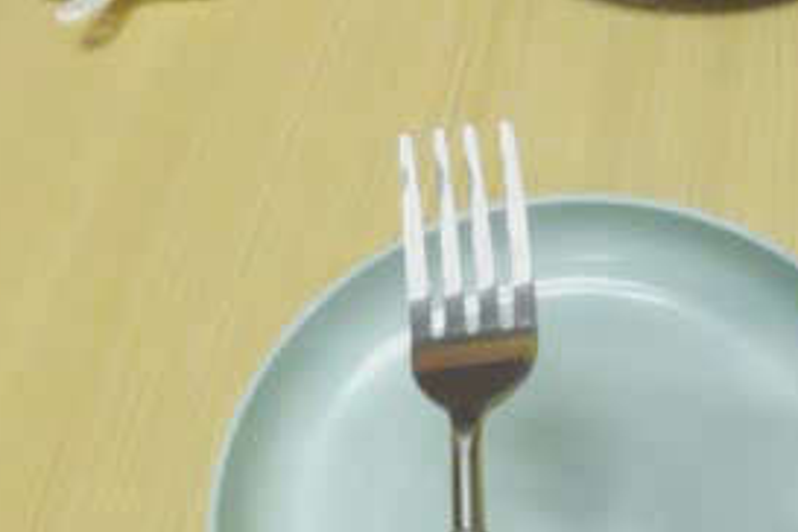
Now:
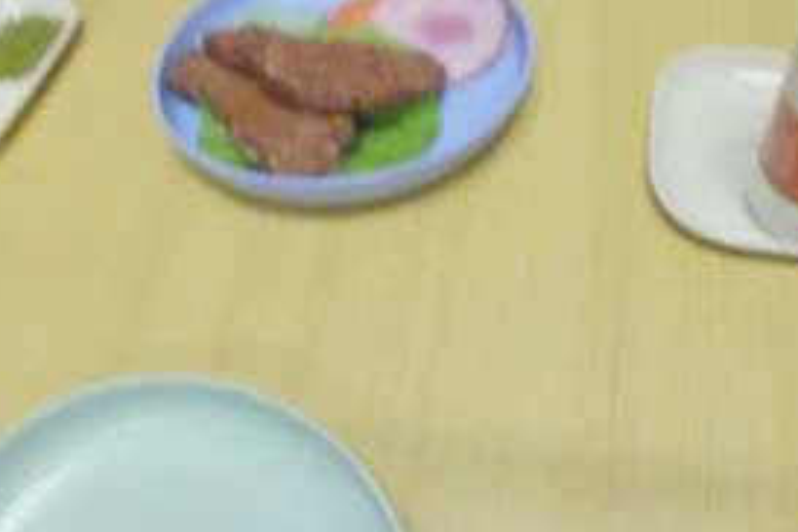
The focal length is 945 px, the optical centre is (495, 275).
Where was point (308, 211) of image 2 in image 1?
[687, 5]
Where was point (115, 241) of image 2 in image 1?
[443, 45]
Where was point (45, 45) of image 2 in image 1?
out of view
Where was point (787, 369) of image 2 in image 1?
out of view
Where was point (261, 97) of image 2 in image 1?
out of view
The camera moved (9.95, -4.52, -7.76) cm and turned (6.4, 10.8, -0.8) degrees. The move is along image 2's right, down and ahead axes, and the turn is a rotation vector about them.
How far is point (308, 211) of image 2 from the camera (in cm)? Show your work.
Match in image 1: (687, 5)
Lens distortion: too large to triangulate
Depth ≈ 44.8 cm
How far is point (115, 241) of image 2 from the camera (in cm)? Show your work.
Match in image 1: (443, 45)
Lens distortion: too large to triangulate
Depth ≈ 44.0 cm
